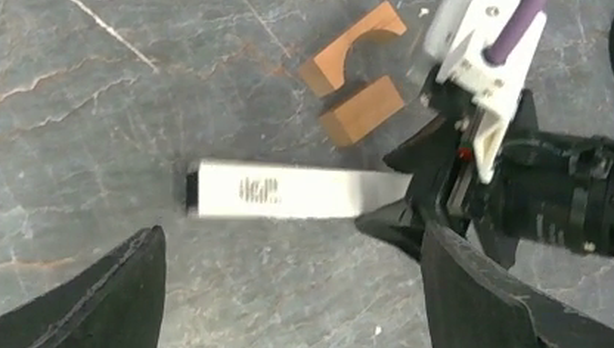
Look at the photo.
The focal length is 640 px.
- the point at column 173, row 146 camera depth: 37.5 cm
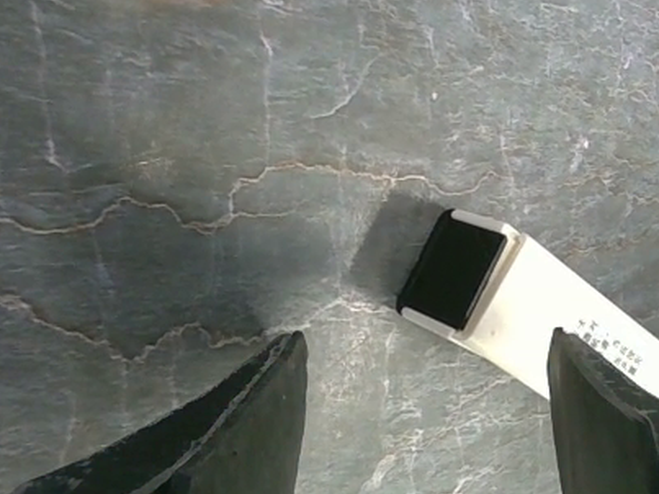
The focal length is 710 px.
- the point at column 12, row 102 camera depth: 12.2 cm
